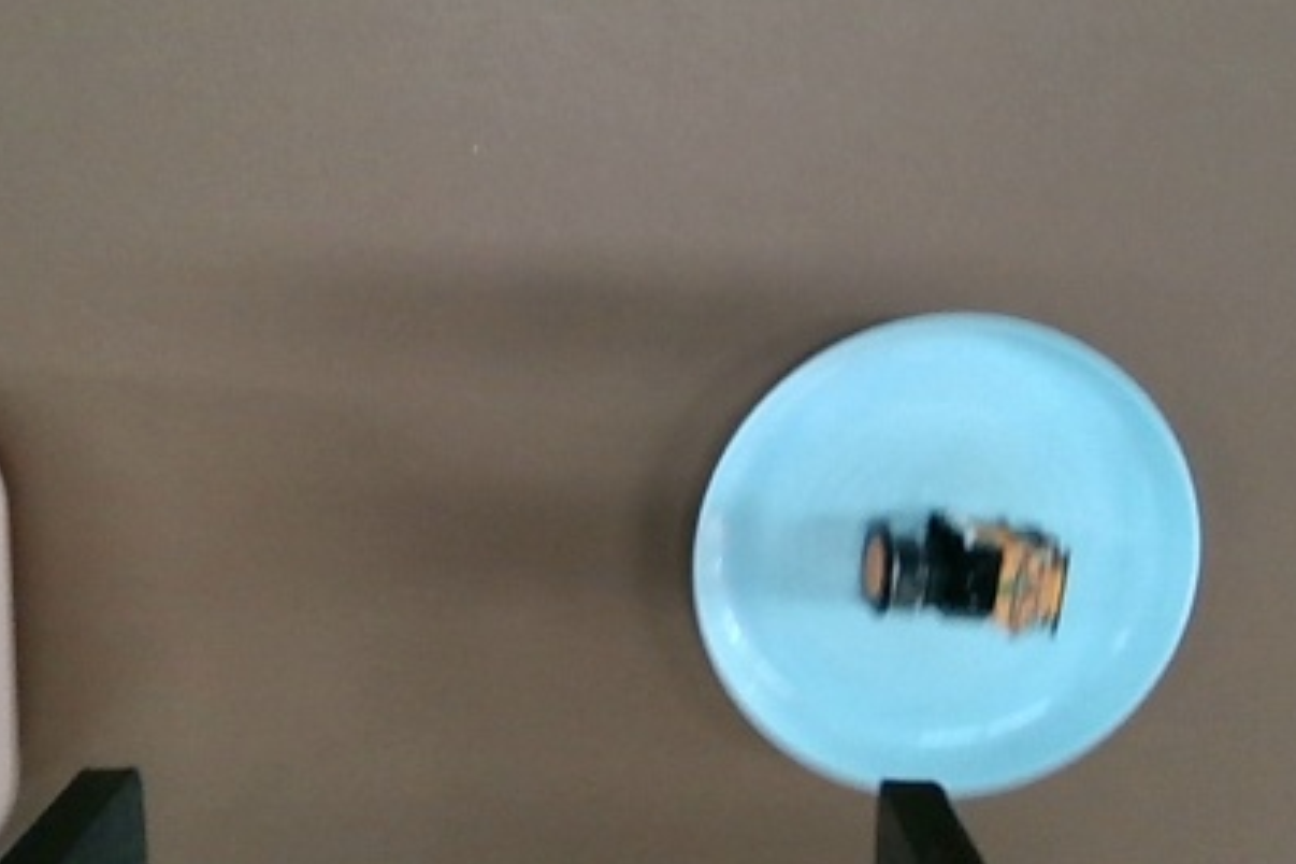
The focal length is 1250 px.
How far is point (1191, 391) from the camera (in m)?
0.461
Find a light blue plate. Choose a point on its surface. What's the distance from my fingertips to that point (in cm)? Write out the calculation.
Where the fingertips would meet: at (522, 810), depth ≈ 16.4 cm
Light blue plate: at (994, 417), depth ≈ 45.9 cm
Forward = object depth - fingertip depth = 45.9 - 16.4 = 29.5 cm
Right of the fingertips ≈ 15.5 cm
Down from the fingertips ≈ -3.7 cm
Straight-line distance = √(forward² + right² + down²) = √(29.5² + 15.5² + (-3.7)²) = 33.5 cm
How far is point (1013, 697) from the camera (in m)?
0.481
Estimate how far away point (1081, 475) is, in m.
0.462
